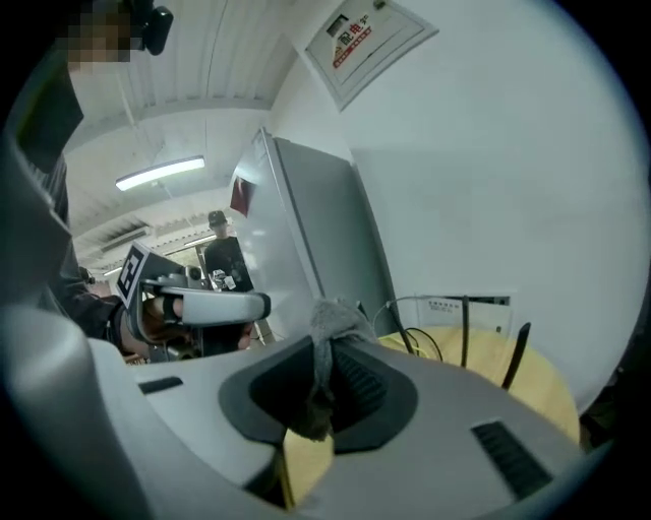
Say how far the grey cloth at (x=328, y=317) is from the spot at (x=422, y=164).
51.4 centimeters

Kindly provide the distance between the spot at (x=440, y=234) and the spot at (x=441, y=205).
8.6 centimeters

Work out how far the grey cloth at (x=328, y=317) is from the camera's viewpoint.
9.6 centimeters

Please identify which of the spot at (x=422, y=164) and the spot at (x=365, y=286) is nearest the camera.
The spot at (x=422, y=164)

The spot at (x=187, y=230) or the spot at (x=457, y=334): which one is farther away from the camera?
The spot at (x=187, y=230)

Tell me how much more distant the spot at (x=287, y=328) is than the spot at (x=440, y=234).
29.0 centimeters

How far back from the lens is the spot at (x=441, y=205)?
37.2 centimeters

